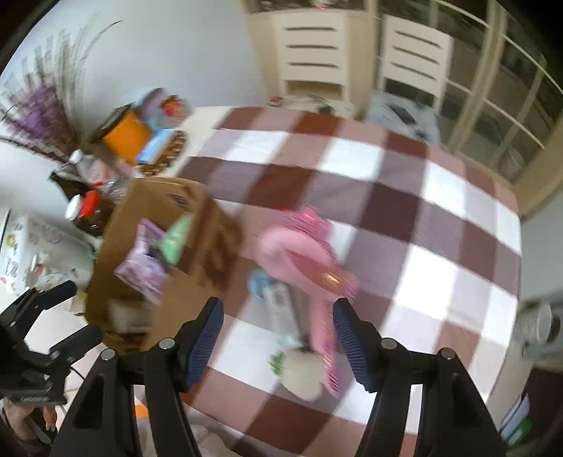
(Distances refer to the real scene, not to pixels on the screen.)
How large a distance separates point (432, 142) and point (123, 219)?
1.06 metres

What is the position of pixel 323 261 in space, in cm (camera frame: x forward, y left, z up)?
(23.7, -5.1, -2.2)

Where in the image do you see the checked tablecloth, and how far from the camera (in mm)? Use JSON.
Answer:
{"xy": [439, 197], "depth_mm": 317}

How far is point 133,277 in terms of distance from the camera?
256 millimetres

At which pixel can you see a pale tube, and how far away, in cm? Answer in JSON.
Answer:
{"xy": [282, 309], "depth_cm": 27.3}

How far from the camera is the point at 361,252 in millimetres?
319

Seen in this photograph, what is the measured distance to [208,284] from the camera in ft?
0.93

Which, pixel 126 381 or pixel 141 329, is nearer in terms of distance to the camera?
pixel 126 381

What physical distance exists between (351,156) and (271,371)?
1.326 feet

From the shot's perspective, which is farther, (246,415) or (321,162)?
(321,162)

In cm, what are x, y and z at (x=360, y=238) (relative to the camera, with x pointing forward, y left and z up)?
(32.7, -13.2, 0.6)

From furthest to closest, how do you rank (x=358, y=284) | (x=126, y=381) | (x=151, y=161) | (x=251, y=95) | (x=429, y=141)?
(x=251, y=95), (x=429, y=141), (x=151, y=161), (x=358, y=284), (x=126, y=381)

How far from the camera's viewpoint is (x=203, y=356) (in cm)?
8.0

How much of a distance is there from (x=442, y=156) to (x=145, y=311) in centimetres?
64.2

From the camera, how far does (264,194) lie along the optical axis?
0.39m

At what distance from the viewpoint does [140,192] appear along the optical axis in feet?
0.91

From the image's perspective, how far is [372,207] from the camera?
340 millimetres

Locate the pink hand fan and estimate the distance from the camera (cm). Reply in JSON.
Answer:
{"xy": [298, 253], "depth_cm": 24.7}

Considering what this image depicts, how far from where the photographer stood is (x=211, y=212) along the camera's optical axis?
0.849 feet

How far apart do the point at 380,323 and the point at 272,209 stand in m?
0.26
